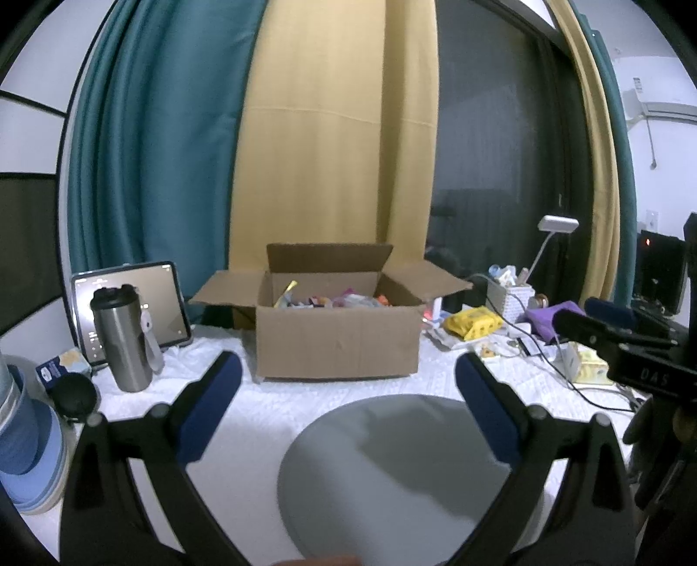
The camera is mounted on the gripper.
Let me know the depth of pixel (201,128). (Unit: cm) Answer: About 43.6cm.
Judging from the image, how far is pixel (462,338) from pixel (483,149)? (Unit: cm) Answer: About 63.6cm.
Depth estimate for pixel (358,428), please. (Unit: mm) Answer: About 315mm.
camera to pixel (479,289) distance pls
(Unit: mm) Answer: About 697mm.
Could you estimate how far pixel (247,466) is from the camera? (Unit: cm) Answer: About 23.5cm.
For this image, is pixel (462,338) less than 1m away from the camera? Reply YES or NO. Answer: YES.
